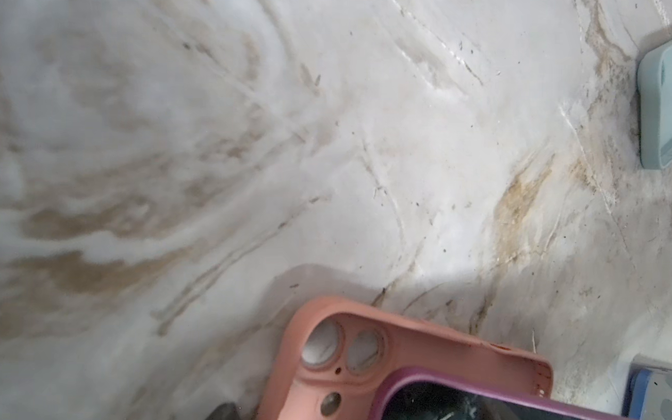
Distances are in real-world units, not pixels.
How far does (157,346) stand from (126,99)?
55 millimetres

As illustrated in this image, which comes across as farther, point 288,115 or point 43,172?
point 288,115

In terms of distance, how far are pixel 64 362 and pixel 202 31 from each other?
78mm

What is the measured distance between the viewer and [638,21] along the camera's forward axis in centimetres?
21.7

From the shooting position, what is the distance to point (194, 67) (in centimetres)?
9.0

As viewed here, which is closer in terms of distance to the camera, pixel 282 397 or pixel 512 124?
pixel 282 397

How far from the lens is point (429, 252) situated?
0.132 m

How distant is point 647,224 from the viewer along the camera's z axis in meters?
0.243

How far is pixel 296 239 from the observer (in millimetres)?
105

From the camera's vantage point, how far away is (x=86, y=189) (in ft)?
0.263

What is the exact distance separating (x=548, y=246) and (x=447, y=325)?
0.261 feet

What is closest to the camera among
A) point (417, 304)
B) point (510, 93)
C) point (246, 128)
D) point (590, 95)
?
point (246, 128)

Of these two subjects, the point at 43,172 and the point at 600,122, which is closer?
the point at 43,172

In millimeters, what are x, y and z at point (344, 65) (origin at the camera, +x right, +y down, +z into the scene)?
(3, -42, 110)

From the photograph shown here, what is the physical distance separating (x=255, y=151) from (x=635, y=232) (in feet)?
0.893

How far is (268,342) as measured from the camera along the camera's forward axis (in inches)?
4.01

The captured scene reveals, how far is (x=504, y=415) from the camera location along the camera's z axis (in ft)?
0.263

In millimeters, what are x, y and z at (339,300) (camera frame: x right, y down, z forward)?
(1, 27, 108)

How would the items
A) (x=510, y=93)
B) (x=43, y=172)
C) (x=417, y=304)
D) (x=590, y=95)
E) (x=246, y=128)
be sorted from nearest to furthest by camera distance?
(x=43, y=172) → (x=246, y=128) → (x=417, y=304) → (x=510, y=93) → (x=590, y=95)

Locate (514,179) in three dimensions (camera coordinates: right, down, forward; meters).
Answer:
(0.084, -0.013, 0.158)

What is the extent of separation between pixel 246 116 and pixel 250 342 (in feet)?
0.192

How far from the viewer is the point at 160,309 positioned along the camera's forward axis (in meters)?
0.088

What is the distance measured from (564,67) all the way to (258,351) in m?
0.192
